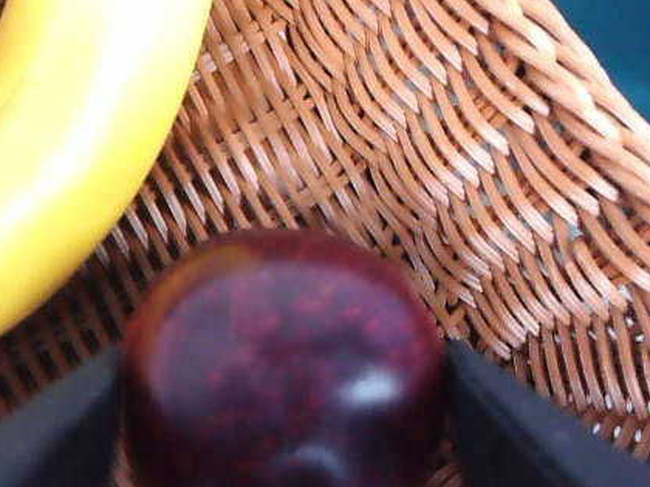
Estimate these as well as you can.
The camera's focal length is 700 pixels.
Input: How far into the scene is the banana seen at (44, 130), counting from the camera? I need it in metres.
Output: around 0.13 m
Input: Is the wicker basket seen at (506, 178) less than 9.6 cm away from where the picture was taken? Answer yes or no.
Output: no
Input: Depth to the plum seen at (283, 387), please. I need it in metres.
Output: around 0.10 m
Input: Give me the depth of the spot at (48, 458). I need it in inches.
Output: around 4 in
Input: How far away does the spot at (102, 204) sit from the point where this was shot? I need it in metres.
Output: around 0.14 m
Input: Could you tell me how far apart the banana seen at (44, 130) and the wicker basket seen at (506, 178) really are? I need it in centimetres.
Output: around 10 cm
